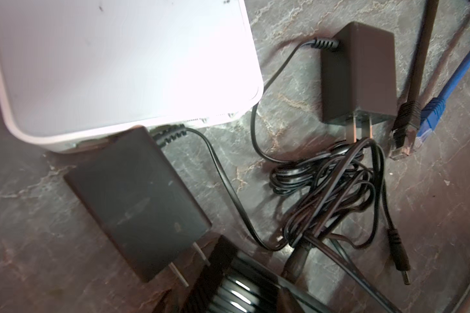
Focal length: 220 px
<question>Pretend the robot grabs the plug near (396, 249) and brings it to the black adapter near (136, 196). Does the gripper carry it left or right in the frame?</question>
<answer>left</answer>
<question>To be at the plug, must the black adapter go farther from the camera or closer to it?</question>
<answer>farther</answer>
<question>Which vertical direction in the frame gets the plug over to the black adapter?</question>
<answer>up</answer>
